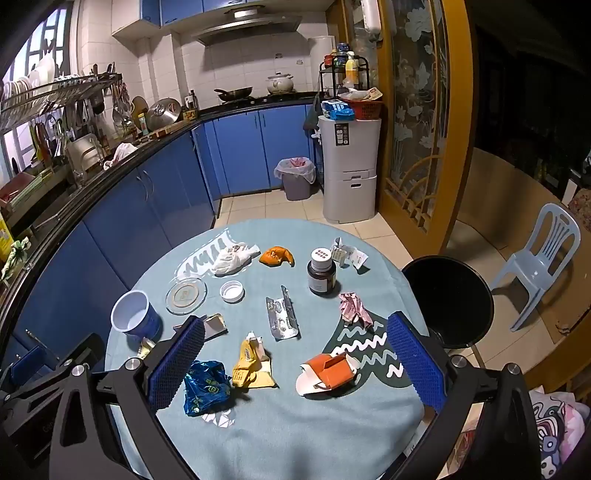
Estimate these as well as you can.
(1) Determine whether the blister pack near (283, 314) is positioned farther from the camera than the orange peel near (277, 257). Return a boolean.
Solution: False
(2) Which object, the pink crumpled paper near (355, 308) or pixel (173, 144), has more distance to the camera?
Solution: Pixel (173, 144).
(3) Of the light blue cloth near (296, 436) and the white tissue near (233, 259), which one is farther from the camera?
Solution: The white tissue.
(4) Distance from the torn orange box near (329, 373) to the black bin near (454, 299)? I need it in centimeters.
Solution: 39.5 cm.
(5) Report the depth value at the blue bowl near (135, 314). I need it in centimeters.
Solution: 33.5 cm.
